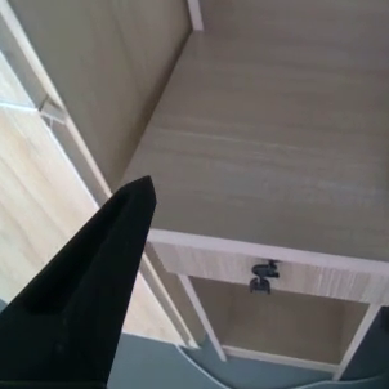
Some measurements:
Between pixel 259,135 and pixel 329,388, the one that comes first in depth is pixel 259,135.
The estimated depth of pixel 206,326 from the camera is eighty-two centimetres.
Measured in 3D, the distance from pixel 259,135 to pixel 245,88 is nine centimetres.
